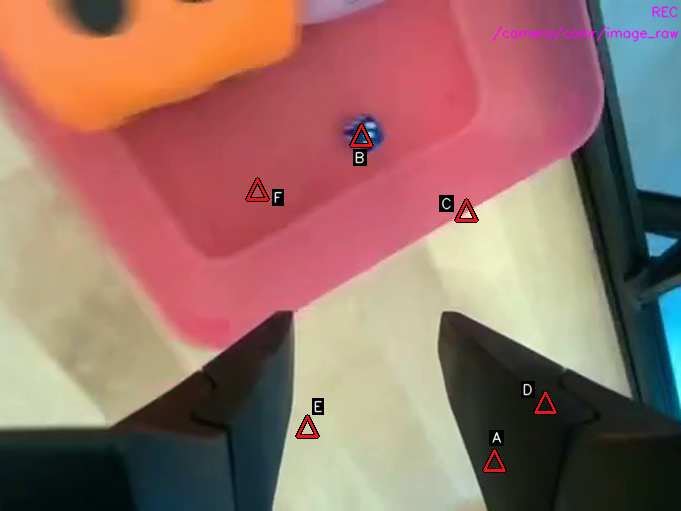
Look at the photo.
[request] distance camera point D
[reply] Estimated at 6.5 cm.
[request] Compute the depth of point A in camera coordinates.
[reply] I'd say 8.1 cm.
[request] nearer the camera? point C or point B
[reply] Point C is closer.
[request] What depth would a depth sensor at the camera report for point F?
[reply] It's roughly 21.7 cm from the lens.
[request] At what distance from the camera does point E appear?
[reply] It's about 28.4 cm away.
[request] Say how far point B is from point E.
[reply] Around 17.7 cm.
